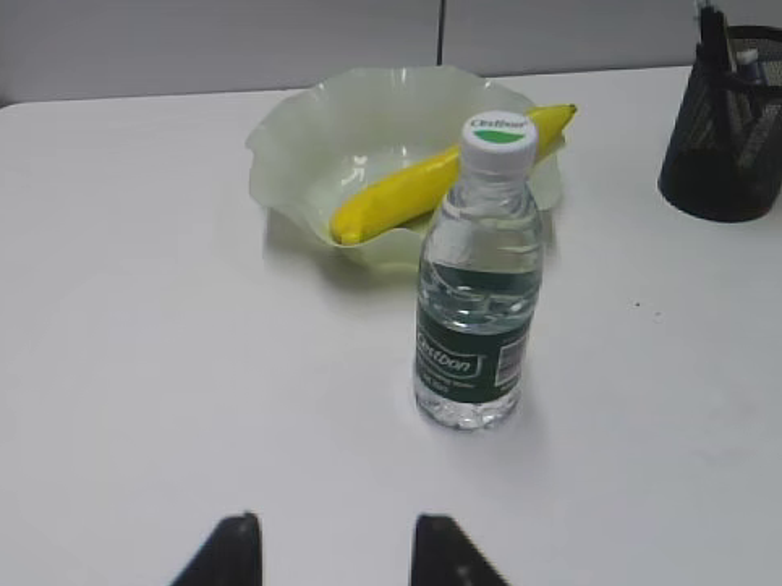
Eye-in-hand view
Imagine walking toward the camera from a point far beyond both objects along its line of sight. Which would you reach second, the bottle at <483, 246> or the banana?
=> the bottle
If they were exactly equal in size, which would fill more of the frame: the banana or the bottle at <483, 246>?
=> the bottle
